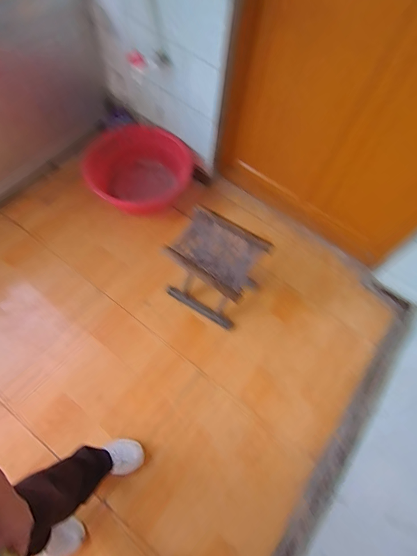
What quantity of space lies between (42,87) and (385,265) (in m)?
1.513

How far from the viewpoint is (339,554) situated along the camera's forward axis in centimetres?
83.0

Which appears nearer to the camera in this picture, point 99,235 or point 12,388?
point 12,388

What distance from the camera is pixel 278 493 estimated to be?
39.61 inches

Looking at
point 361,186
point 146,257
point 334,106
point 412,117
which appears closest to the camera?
point 412,117

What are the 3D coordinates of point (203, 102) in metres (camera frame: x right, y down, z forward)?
(-0.021, -0.750, 1.380)

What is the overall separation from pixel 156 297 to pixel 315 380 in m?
0.680

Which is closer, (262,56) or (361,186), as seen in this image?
(262,56)

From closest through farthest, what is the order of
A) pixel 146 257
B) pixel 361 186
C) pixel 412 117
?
pixel 412 117 → pixel 361 186 → pixel 146 257

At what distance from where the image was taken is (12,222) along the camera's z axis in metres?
1.336

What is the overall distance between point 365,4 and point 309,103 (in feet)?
0.982

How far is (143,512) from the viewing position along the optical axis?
0.981 metres

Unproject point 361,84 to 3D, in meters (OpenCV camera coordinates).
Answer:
(0.469, -0.592, 0.986)

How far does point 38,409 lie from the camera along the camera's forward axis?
1.083 m

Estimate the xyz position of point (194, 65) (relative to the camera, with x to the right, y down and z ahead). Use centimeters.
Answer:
(-5.4, -80.2, 121.8)

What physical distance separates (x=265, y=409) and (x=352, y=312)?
538 mm

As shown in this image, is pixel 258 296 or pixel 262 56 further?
pixel 258 296

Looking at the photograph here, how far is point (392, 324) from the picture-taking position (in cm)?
124.0

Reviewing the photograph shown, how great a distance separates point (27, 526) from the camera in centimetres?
42.8

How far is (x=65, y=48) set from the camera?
3.991ft

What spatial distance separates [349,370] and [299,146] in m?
0.873

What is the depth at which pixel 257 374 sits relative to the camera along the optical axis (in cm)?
118.1

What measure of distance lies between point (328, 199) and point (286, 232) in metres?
0.224
